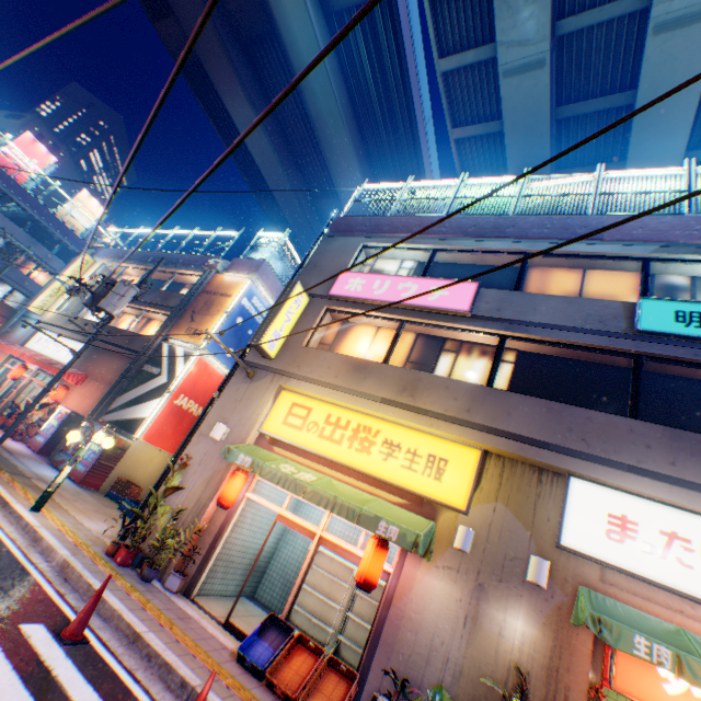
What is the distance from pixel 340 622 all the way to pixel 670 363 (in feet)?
32.6

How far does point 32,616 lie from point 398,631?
19.1 ft

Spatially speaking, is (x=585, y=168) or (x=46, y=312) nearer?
(x=585, y=168)

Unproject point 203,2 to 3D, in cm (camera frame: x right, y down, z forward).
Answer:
(-860, -2029, 2045)

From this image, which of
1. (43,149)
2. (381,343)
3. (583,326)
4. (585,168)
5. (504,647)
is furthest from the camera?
(43,149)

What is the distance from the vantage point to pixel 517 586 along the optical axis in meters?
6.21

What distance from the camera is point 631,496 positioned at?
6.27 metres

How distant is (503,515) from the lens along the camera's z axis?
6.88 metres

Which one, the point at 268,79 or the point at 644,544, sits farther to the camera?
the point at 268,79

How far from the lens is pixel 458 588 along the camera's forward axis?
6.46 meters

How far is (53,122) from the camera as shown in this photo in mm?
68812

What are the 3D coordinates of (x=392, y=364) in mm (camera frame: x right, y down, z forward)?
(1215, 395, 10102)

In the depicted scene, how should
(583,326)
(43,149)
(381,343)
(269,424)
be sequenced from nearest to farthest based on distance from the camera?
(583,326) < (269,424) < (381,343) < (43,149)

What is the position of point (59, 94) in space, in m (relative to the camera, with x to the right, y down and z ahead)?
(-57.14, -50.26, 68.88)

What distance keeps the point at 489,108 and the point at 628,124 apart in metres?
6.75

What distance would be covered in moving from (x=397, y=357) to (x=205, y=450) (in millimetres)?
5981

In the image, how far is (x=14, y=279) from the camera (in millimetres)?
31766

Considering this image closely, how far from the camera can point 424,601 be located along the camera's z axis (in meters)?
6.51

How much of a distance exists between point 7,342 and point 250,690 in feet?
86.6

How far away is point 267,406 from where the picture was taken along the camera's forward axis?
391 inches

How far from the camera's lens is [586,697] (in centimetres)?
530

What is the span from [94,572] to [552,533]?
29.1ft

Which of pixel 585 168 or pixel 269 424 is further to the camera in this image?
pixel 585 168
